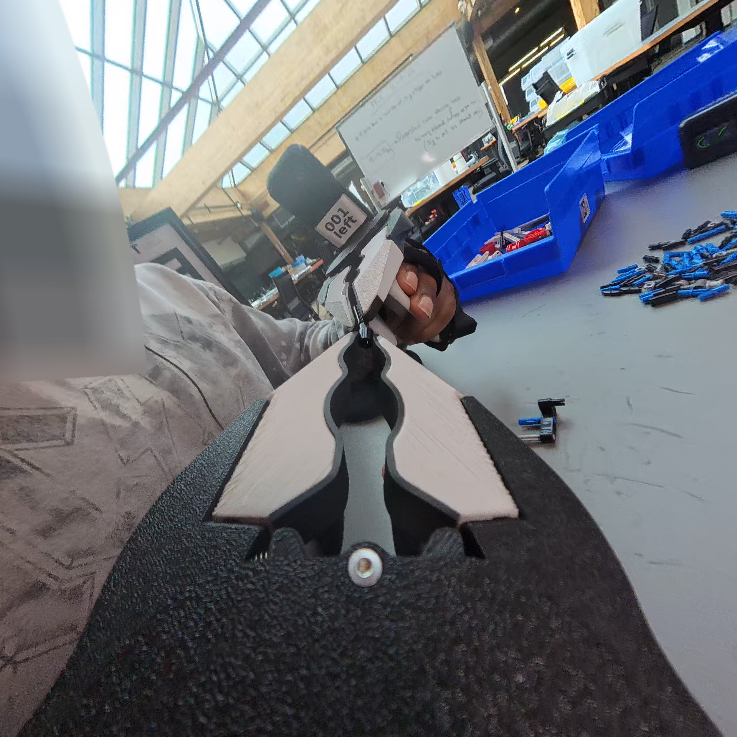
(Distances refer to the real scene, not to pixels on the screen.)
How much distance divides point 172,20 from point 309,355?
21.860 feet

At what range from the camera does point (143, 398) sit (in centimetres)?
23.4

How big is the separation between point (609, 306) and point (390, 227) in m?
0.22

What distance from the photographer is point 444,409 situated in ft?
0.30

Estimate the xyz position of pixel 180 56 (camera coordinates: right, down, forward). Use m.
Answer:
(-2.769, -4.601, 4.556)

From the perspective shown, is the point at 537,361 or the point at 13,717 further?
the point at 537,361

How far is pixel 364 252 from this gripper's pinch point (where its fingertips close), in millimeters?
96

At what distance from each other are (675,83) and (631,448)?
0.53 metres

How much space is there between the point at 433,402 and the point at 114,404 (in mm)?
234

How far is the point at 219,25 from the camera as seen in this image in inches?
177.16

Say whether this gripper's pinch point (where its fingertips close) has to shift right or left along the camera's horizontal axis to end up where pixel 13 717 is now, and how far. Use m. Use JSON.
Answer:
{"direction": "left", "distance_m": 0.162}

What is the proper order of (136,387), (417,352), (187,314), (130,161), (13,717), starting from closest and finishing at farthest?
(13,717)
(136,387)
(187,314)
(417,352)
(130,161)

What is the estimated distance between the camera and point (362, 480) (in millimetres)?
286

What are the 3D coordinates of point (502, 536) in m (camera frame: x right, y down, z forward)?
(0.026, 0.033, 0.060)

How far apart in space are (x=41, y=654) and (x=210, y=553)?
188mm

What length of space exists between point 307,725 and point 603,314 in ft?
1.11

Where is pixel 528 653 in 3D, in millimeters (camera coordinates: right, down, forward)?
(22, 39, 43)

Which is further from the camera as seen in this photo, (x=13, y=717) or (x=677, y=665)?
(x=13, y=717)

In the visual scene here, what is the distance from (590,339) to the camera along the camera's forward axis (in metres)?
0.26

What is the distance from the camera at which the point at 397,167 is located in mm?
2213

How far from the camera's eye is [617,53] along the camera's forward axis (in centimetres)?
305.8

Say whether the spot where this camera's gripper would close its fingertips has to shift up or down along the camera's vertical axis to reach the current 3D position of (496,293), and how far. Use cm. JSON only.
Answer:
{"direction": "up", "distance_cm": 9.6}

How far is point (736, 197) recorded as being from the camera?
11.94 inches

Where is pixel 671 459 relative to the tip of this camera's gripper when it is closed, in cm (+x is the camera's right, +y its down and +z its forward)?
(15.7, 6.2, 0.8)

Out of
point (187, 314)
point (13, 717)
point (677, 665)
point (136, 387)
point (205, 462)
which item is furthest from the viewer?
point (187, 314)

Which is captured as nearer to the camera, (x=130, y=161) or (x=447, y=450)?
(x=447, y=450)

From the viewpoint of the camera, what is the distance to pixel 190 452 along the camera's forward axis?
239 mm
